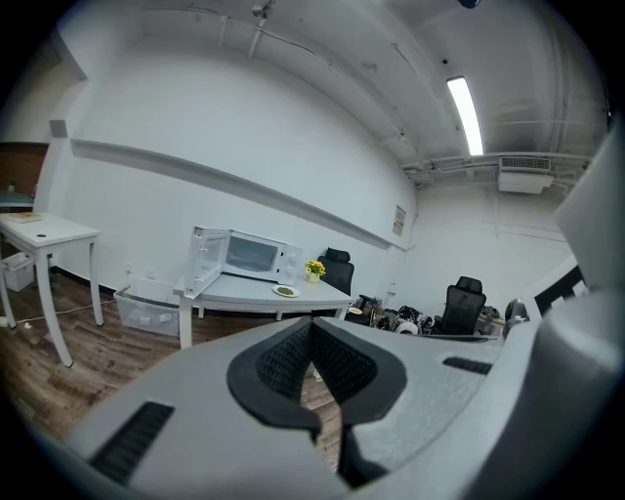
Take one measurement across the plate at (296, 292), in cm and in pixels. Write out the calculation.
Real size ≈ 15.1 cm
Edge pixels: (272, 287), (299, 294)
Apparent size = √((299 − 272)² + (294 − 287)²) = 28 px
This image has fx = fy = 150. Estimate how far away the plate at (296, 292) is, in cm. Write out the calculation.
Distance from the camera = focal length × real size ÷ apparent size = 150 × 15.1 ÷ 28 = 80.9 cm
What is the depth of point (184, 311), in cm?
47.1
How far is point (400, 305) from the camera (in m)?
2.873
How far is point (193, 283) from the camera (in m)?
0.411
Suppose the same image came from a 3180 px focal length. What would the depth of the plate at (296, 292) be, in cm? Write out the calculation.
Distance from the camera = focal length × real size ÷ apparent size = 3180 × 15.1 ÷ 28 = 1714.9 cm
